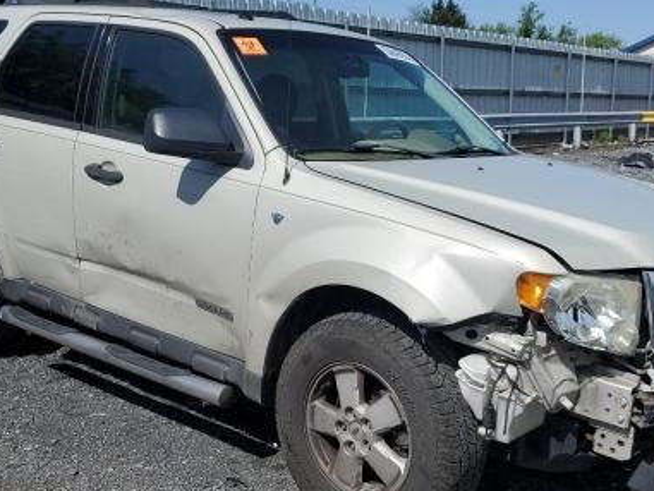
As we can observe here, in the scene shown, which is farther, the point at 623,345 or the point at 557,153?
the point at 557,153

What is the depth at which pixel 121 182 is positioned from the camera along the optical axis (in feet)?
14.2

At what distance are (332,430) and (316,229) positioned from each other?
2.56ft

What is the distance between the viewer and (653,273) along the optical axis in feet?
10.3

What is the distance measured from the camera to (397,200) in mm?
3442

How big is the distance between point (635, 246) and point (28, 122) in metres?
3.28

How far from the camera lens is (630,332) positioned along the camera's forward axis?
9.94 feet

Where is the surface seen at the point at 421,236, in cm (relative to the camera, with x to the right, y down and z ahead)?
(34, -3, 324)

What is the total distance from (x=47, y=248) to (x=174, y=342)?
1095 millimetres

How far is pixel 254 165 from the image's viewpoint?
12.6 ft

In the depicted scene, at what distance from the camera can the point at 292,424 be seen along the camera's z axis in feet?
11.9

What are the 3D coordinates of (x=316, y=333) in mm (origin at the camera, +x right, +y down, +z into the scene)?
(-39, 339, 3495)

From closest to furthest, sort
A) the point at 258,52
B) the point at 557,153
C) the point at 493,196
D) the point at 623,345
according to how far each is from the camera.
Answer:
the point at 623,345 < the point at 493,196 < the point at 258,52 < the point at 557,153

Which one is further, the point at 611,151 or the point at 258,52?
the point at 611,151

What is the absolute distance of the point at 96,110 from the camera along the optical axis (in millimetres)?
4635

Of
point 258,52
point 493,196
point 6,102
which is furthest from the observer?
point 6,102

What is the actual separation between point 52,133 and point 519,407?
2.92m

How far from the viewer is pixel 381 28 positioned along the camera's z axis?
19868 mm

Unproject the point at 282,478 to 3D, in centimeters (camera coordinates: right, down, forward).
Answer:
(-20, 104, 403)

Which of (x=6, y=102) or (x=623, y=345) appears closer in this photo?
(x=623, y=345)

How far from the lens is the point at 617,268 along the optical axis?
10.2 ft

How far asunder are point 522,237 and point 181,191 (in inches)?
63.4

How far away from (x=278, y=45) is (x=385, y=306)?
5.30 ft
